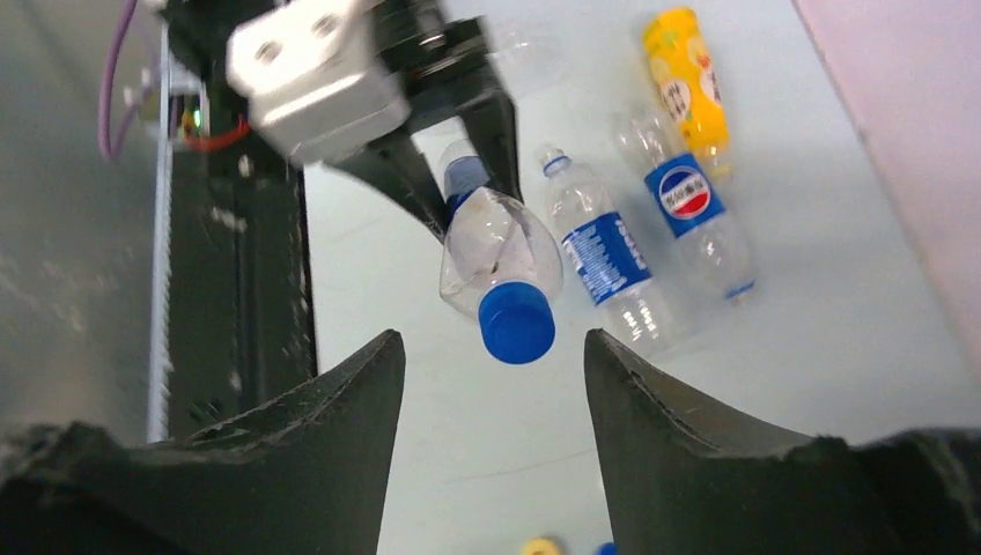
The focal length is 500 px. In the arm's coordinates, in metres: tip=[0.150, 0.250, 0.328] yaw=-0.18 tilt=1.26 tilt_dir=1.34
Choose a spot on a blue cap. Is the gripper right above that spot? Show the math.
Blue cap: at (516, 320)
Where the gripper would land: (441, 428)
Error right in the picture ~ 0.015 m
Error up in the picture ~ 0.018 m
Picture right, in the arm's axes = (cos(yaw), sin(yaw)) = (cos(-0.18), sin(-0.18)) = (0.984, -0.179)
Picture up, in the arm's axes = (-sin(yaw), cos(yaw)) = (0.179, 0.984)
Move = error right * picture right + error up * picture up = 0.015 * (0.984, -0.179) + 0.018 * (0.179, 0.984) = (0.018, 0.015) m
Goal = tip + move = (0.150, 0.250) + (0.018, 0.015) = (0.168, 0.265) m
Distance to move = sqrt(0.018**2 + 0.015**2) = 0.023 m
Lined up (within 0.02 m)? 0.023 >= 0.02, so no
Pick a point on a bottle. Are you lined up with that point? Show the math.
Bottle: at (502, 260)
Where the gripper would land: (441, 428)
Error right in the picture ~ 0.014 m
Error up in the picture ~ 0.052 m
Picture right, in the arm's axes = (cos(yaw), sin(yaw)) = (cos(-0.18), sin(-0.18)) = (0.984, -0.179)
Picture up, in the arm's axes = (-sin(yaw), cos(yaw)) = (0.179, 0.984)
Move = error right * picture right + error up * picture up = 0.014 * (0.984, -0.179) + 0.052 * (0.179, 0.984) = (0.023, 0.049) m
Goal = tip + move = (0.150, 0.250) + (0.023, 0.049) = (0.173, 0.299) m
Distance to move = sqrt(0.023**2 + 0.049**2) = 0.054 m
Lined up (within 0.02 m)? 0.054 >= 0.02, so no
